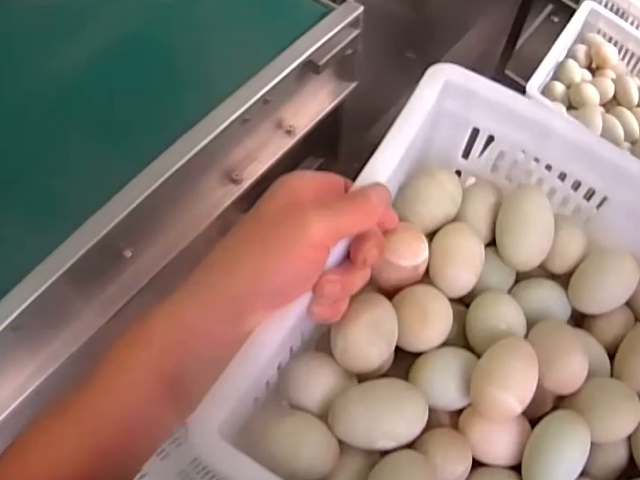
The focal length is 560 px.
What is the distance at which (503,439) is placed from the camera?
0.34 m

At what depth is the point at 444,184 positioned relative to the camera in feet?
1.35

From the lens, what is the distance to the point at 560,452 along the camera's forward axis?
0.32m

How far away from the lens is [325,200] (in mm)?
315

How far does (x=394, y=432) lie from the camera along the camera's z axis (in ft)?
1.03

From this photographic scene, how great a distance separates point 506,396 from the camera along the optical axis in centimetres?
33.6

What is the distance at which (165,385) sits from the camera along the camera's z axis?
30.1cm

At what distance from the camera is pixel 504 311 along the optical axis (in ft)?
1.23

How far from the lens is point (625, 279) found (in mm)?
384
